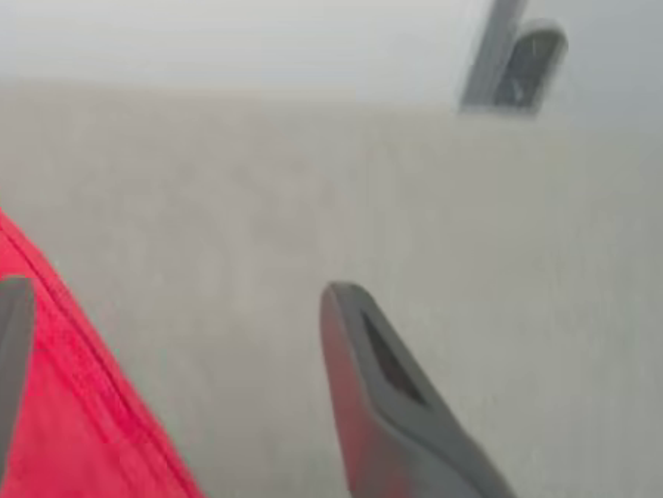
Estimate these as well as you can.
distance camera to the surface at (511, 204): 39.1 cm
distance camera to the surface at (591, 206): 40.0 cm
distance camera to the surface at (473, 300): 35.1 cm
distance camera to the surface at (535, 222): 38.6 cm
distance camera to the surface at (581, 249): 38.1 cm
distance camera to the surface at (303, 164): 38.3 cm
